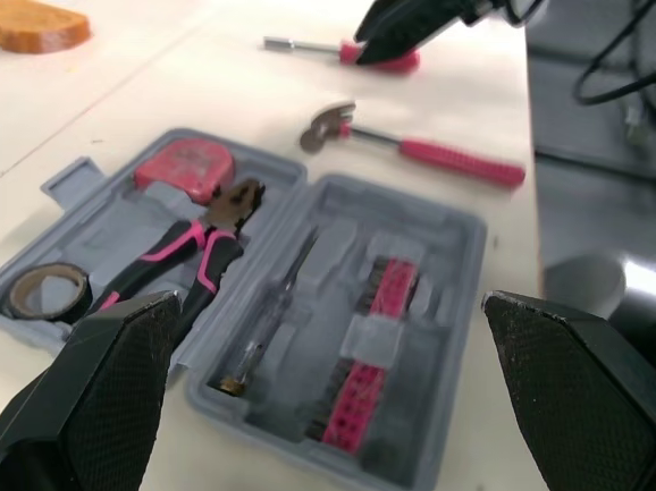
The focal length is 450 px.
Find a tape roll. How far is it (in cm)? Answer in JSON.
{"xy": [26, 284], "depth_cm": 25.3}
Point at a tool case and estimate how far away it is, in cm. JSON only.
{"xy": [367, 221], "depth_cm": 30.7}
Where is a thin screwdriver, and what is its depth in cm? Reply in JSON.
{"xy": [276, 301], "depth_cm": 25.4}
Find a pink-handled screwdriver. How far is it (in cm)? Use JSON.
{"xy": [346, 51], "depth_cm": 48.8}
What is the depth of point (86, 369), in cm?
6.5
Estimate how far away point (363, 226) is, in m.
0.30
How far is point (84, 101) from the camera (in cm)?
41.2
